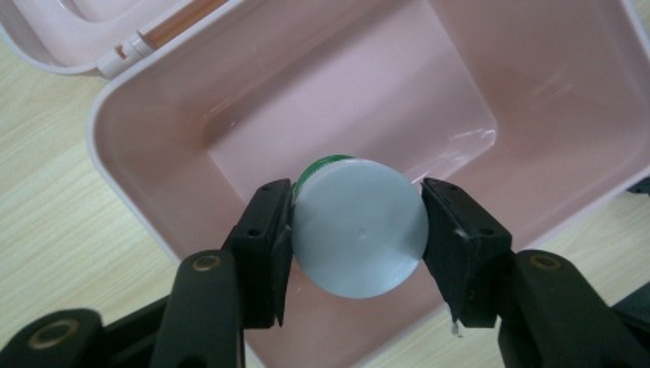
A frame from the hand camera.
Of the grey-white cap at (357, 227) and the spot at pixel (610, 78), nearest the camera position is the grey-white cap at (357, 227).
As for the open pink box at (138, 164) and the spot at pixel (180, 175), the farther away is the spot at pixel (180, 175).
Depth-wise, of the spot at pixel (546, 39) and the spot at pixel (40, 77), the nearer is the spot at pixel (546, 39).
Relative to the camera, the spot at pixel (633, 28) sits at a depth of 14.3 cm.
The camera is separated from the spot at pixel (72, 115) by 24.2 cm.
